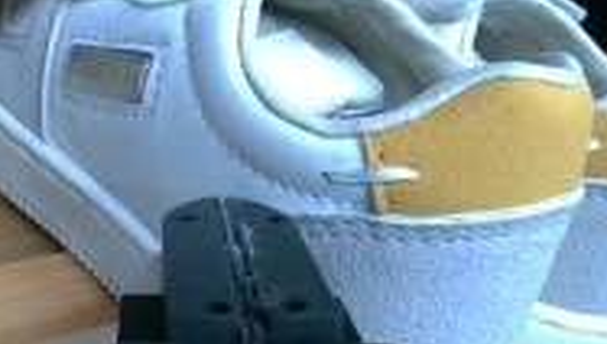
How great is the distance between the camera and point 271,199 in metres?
0.119

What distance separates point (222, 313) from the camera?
83 mm

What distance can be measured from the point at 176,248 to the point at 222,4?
1.73 inches

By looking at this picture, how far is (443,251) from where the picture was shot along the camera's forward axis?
0.373 feet

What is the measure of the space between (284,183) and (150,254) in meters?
0.025

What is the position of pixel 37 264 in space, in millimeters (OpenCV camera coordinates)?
(-54, 19, 136)

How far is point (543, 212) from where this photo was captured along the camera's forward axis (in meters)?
0.117

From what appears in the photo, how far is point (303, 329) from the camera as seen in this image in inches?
3.14

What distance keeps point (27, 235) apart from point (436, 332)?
0.283 ft

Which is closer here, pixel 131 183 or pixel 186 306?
pixel 186 306

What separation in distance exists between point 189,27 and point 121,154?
2.6 cm

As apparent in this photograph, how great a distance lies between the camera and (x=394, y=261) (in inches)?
4.53

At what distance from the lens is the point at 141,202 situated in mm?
125

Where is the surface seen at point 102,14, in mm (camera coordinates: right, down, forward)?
(-38, -30, 131)

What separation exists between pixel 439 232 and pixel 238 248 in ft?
0.110

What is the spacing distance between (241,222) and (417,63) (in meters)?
0.053

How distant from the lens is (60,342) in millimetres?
129

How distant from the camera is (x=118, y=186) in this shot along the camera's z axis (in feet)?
0.417

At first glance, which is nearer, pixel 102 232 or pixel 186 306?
pixel 186 306

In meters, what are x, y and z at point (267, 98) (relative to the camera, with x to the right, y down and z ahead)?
(-0.006, -0.011, 0.112)
